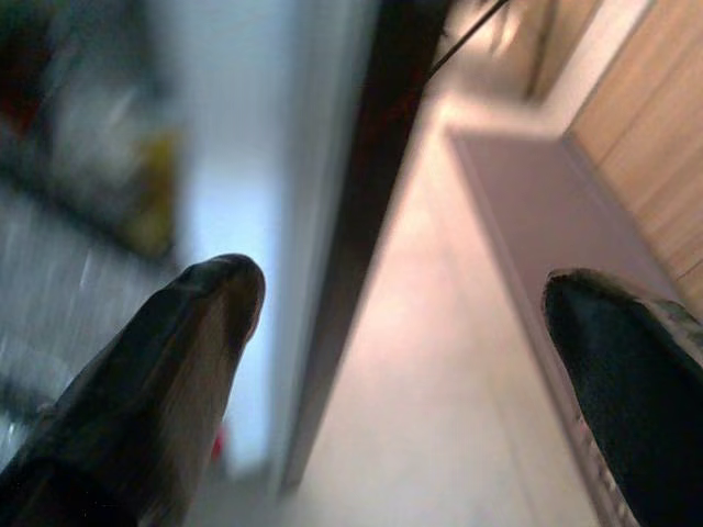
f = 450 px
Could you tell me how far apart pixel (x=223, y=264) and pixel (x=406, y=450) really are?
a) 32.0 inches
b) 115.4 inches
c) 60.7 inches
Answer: a
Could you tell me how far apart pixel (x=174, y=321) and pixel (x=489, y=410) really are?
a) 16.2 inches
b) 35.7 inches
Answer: b
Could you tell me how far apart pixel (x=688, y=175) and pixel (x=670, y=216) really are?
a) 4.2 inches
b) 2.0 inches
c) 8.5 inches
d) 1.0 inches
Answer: a
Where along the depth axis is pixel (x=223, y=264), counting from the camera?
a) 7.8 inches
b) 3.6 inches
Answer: b
